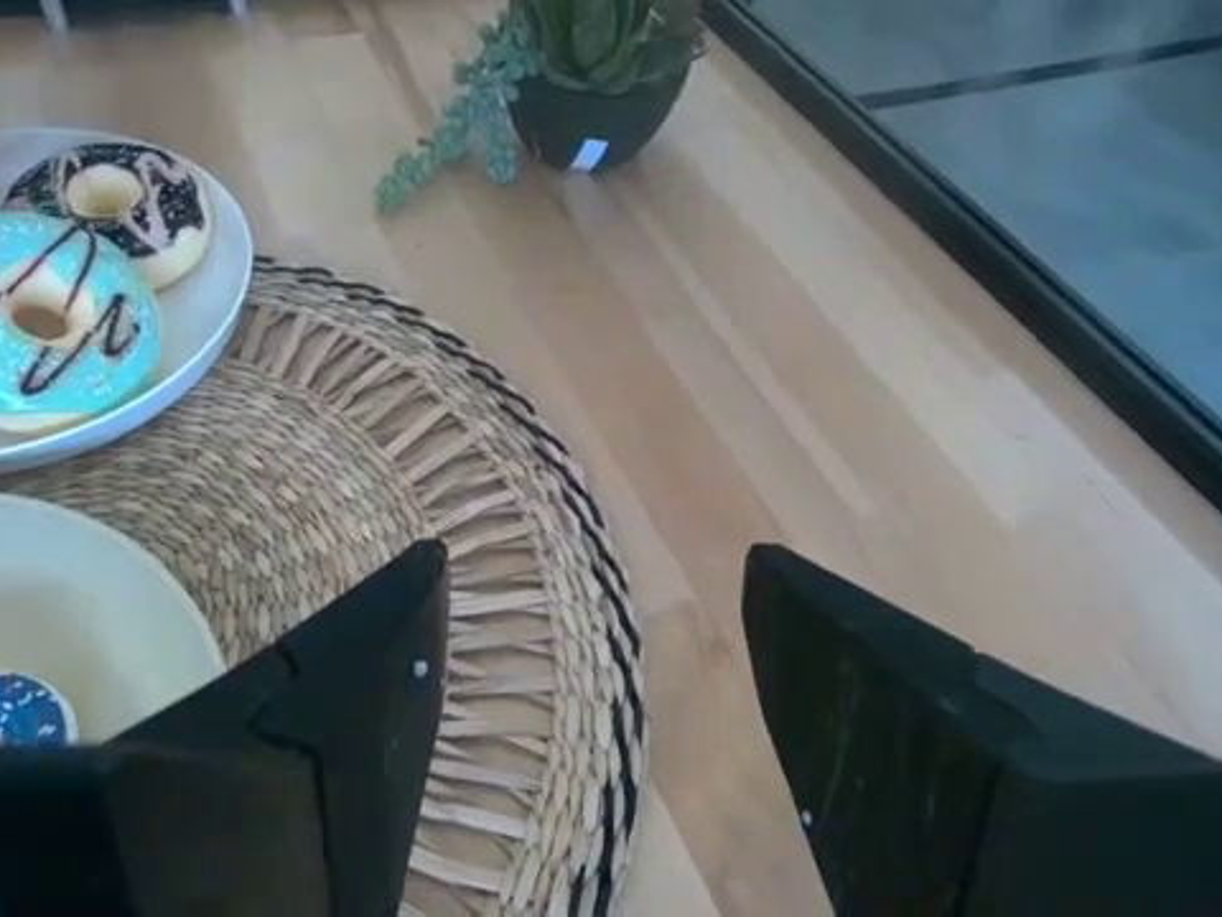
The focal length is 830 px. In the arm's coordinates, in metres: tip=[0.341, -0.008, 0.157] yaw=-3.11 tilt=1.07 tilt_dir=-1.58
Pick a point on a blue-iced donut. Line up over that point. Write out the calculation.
Blue-iced donut: at (26, 314)
Going straight down, the gripper lands at: (522, 897)
Gap right in the picture ~ -0.181 m
Gap up in the picture ~ 0.167 m
Picture right, in the arm's axes = (cos(yaw), sin(yaw)) = (cos(-3.11), sin(-3.11)) = (-1.000, -0.032)
Picture up, in the arm's axes = (-sin(yaw), cos(yaw)) = (0.032, -1.000)
Move = gap right * picture right + gap up * picture up = -0.181 * (-1.000, -0.032) + 0.167 * (0.032, -1.000) = (0.186, -0.161) m
New position = tip + move = (0.341, -0.008) + (0.186, -0.161) = (0.527, -0.169) m
Distance to move = sqrt(0.186**2 + (-0.161)**2) = 0.246 m
Already lined up (within 0.02 m)? 0.246 >= 0.02, so no
